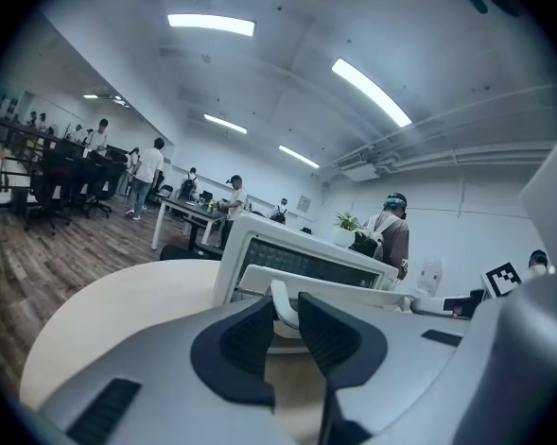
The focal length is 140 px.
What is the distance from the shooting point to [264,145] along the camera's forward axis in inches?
168.21

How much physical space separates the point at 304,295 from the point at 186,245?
273.4 cm

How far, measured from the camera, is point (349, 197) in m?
3.86

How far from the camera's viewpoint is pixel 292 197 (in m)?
4.77

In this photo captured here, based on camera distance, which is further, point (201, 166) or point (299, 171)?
point (299, 171)

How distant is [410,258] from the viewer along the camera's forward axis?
175.8cm

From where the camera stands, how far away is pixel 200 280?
1.412 ft

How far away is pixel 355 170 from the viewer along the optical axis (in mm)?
3097

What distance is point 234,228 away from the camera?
18.5 cm

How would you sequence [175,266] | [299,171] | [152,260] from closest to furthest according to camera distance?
[175,266], [152,260], [299,171]

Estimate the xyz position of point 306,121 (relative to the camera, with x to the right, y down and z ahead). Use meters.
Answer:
(0.636, -2.316, 2.840)

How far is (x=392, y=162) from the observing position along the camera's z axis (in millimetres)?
2178

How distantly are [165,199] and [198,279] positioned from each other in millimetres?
1753

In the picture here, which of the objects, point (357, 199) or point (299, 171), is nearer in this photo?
point (357, 199)

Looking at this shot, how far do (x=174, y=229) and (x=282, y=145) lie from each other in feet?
10.38

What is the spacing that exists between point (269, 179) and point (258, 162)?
65.5 centimetres

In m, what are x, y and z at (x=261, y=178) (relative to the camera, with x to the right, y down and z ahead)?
(-0.544, -1.423, 4.438)

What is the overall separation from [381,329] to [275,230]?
165mm

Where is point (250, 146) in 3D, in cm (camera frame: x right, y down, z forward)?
(-90.4, -240.8, 420.6)

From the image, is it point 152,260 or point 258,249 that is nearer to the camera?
point 258,249

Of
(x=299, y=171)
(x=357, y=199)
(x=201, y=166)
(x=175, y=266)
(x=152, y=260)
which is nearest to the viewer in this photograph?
(x=175, y=266)

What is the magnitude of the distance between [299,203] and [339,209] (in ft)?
4.49

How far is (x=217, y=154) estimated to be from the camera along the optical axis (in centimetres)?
401.9
